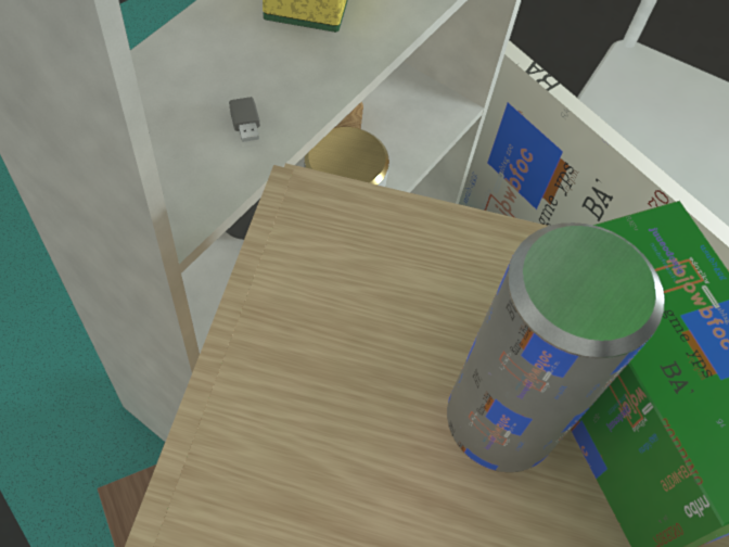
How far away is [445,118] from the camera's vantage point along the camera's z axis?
0.876 meters

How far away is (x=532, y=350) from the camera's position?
27.5cm

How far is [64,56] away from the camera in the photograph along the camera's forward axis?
35.8cm

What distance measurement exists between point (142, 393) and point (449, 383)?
1.588ft

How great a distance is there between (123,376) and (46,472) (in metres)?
0.187

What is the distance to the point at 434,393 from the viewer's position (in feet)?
1.291

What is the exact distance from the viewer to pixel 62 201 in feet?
1.690

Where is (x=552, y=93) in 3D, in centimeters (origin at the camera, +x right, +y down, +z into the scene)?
(21.6, -20.6, 93.1)

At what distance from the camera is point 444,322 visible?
1.358ft

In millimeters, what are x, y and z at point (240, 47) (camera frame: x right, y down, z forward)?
(-93, -169, 592)

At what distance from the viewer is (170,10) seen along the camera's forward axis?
4.193 feet

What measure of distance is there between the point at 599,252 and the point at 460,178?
72.8cm

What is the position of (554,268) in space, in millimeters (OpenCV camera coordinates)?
(65, -2, 276)

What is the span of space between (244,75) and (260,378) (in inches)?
10.76

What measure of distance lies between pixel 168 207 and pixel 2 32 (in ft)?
0.520

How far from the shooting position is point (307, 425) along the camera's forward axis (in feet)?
1.245

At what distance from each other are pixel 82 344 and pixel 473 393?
74.6 centimetres

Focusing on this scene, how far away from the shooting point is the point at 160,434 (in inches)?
35.43
